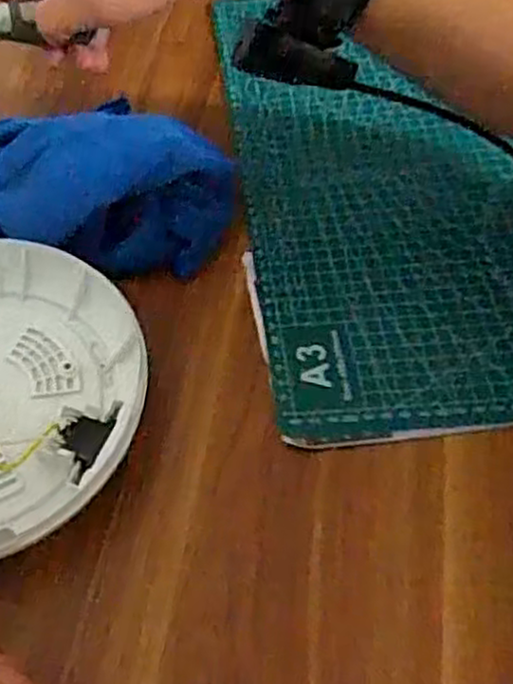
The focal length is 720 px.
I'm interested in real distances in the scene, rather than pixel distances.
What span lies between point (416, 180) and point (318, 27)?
15.4cm

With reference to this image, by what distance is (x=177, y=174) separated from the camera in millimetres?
470

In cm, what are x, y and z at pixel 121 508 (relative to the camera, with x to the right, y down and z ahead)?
(-7.4, 9.0, 39.1)

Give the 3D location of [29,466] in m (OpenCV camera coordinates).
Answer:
(-0.125, 0.069, 0.388)

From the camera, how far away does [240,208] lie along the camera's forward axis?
506mm

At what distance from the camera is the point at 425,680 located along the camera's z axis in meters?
0.362

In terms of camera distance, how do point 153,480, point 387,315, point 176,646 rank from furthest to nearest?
point 387,315, point 153,480, point 176,646

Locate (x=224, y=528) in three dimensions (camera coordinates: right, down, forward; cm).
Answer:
(-1.8, 9.8, 38.7)

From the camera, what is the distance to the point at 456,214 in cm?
51.5

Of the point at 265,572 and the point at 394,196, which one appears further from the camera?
the point at 394,196

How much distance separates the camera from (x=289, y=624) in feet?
1.195

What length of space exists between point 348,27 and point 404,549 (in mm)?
288

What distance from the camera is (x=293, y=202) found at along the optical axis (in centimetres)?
52.1

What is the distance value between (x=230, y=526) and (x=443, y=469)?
0.392 feet

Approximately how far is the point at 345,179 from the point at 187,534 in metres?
0.284

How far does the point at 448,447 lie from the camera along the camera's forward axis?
0.419 meters

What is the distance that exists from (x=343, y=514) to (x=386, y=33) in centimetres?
26.8

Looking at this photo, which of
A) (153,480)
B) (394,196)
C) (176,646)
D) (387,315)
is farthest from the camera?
(394,196)

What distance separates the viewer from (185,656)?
0.351 metres

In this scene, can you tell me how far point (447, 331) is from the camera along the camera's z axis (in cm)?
45.8

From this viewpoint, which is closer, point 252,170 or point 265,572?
point 265,572

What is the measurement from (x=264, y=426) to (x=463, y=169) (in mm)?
254

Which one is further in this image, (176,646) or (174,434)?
(174,434)
